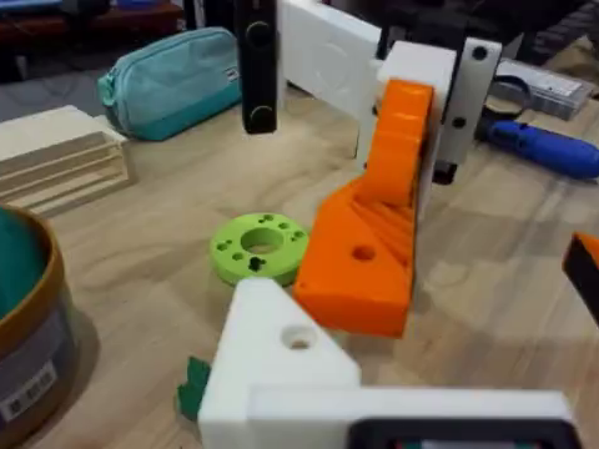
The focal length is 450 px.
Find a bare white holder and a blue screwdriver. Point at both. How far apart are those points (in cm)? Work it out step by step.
Bare white holder: at (276, 356), depth: about 10.6 cm
Blue screwdriver: at (549, 144), depth: about 59.2 cm
Gap in the image plane: about 30.3 cm
Depth gap = 59.2 - 10.6 = 48.6 cm
Total distance = sqrt(gap in the image plane^2 + depth gap^2) = sqrt(30.3^2 + 48.6^2) = 57.3 cm
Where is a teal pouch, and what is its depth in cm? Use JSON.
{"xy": [169, 77], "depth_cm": 56.4}
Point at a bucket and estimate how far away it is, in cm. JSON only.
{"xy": [13, 363], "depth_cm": 23.0}
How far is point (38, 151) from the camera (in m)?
0.428
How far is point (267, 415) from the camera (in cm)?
9.1
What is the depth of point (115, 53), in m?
1.465
